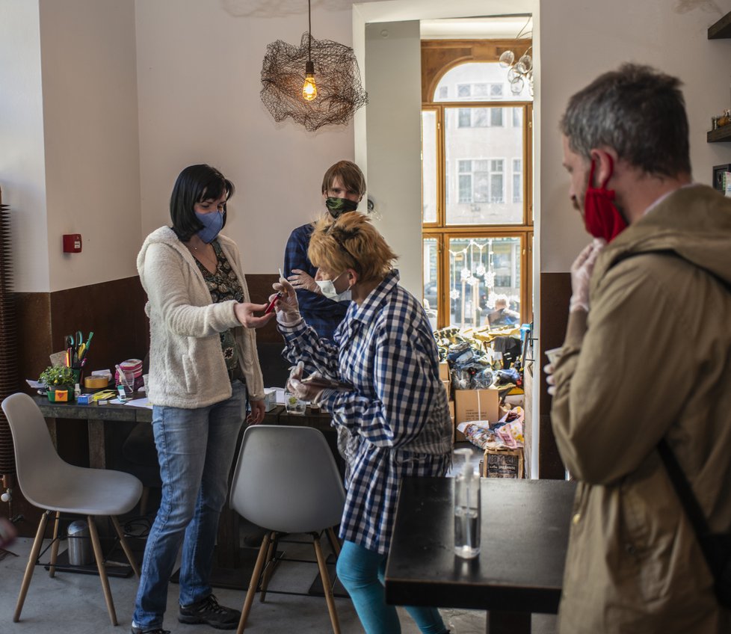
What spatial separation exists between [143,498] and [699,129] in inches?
135

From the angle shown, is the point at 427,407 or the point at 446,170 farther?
the point at 446,170

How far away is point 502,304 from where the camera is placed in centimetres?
782

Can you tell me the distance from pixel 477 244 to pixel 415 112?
1.70m

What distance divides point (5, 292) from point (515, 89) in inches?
178

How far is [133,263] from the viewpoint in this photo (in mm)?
4672

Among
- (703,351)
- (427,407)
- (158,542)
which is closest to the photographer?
(703,351)

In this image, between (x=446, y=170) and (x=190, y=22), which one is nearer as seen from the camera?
(x=190, y=22)

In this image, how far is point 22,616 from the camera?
123 inches

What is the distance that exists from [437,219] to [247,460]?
5488mm

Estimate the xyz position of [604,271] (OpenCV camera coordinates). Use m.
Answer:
(0.37, -0.07, 1.20)

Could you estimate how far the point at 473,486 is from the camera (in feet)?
5.75

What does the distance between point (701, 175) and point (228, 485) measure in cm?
277

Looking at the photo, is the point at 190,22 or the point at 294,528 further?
the point at 190,22

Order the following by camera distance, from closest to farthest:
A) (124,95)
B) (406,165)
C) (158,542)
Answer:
(158,542), (124,95), (406,165)

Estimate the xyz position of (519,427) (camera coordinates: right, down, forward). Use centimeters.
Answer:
(99, 71, 494)

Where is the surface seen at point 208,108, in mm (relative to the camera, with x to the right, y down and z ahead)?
(-948, -1260, 4645)

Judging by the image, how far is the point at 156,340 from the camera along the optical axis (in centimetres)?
277

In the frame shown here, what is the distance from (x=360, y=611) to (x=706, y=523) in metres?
1.35

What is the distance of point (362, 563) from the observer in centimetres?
222

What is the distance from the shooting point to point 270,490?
8.96 ft

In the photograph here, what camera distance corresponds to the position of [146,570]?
2.75 meters

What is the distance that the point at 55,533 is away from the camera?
3.44 metres
